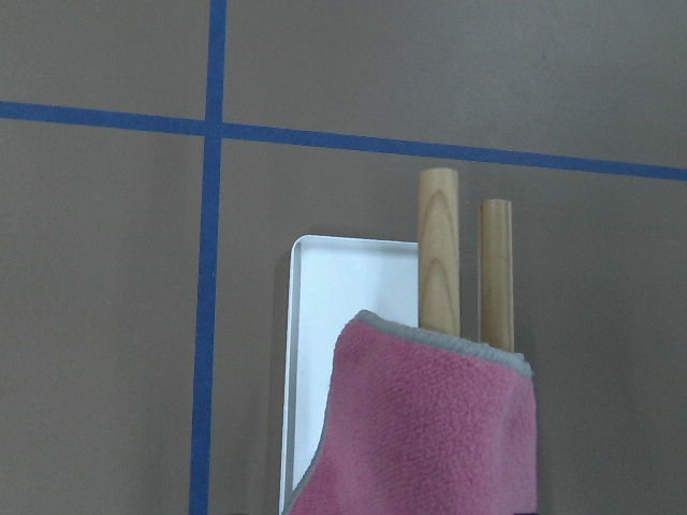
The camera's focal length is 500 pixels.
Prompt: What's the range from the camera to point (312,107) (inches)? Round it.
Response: approx. 13 in

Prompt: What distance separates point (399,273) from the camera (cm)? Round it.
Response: approx. 32 cm

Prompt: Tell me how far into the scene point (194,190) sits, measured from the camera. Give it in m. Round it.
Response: approx. 0.30 m

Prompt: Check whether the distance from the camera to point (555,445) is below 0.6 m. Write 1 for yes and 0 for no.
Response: 1

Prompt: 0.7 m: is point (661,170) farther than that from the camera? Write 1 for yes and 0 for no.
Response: 0

